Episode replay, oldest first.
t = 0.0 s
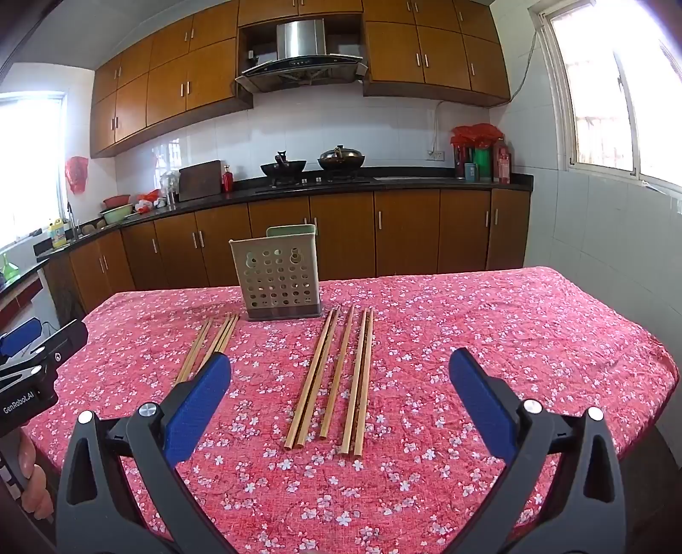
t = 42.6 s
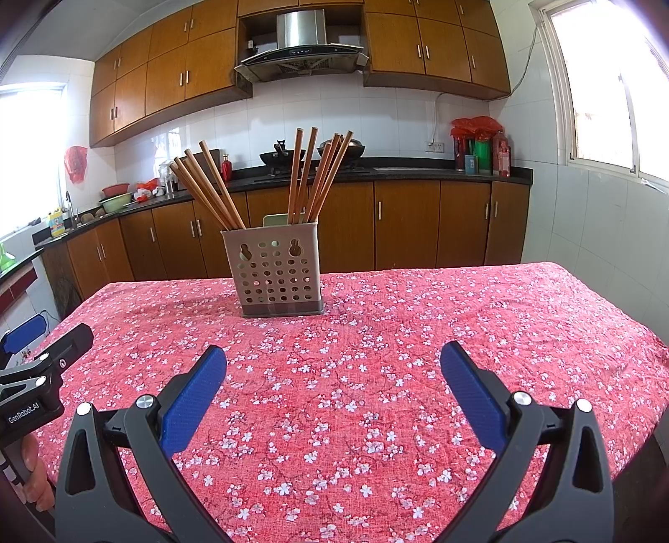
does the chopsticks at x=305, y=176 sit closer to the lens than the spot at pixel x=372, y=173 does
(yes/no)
yes

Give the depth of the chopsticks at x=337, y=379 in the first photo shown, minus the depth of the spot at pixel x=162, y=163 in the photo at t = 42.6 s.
-1.48 m

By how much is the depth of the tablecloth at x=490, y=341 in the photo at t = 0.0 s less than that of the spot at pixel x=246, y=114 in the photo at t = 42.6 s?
1.42 m

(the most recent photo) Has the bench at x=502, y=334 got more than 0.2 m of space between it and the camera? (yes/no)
yes

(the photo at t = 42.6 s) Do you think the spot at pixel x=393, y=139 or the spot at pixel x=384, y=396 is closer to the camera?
the spot at pixel x=384, y=396

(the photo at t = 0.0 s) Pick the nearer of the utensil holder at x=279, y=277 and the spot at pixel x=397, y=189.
the utensil holder at x=279, y=277

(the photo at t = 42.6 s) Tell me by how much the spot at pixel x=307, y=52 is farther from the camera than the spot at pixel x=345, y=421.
approximately 0.99 m

